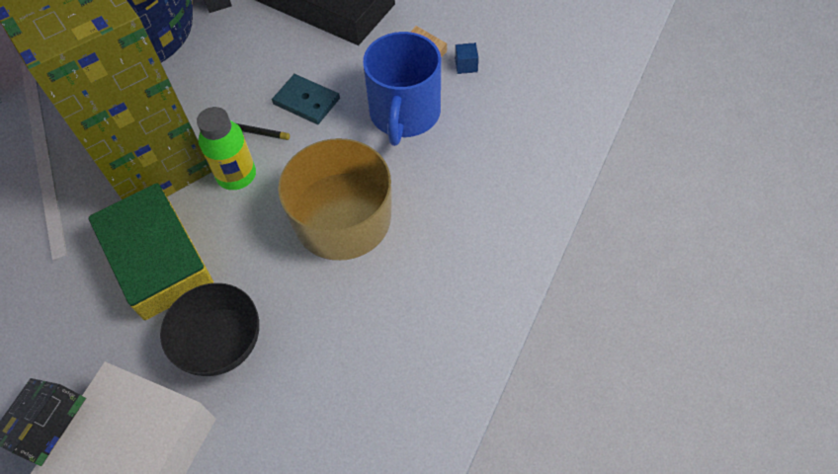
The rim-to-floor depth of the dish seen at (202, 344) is 3.1 cm.
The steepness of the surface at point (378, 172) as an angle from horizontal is 87 degrees.
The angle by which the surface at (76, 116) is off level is 90 degrees.
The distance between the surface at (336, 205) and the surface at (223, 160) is 11.8 cm.
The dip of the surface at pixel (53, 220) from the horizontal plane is 1 degree.
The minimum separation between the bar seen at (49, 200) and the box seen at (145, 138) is 3.4 cm.
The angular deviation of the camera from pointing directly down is 30 degrees.
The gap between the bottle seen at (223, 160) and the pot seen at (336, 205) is 5.5 cm.
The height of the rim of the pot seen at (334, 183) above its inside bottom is 5.3 cm.
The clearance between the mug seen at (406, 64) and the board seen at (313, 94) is 3.5 cm.
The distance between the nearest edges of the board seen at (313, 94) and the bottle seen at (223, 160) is 7.5 cm.
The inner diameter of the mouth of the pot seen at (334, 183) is 10.2 cm.
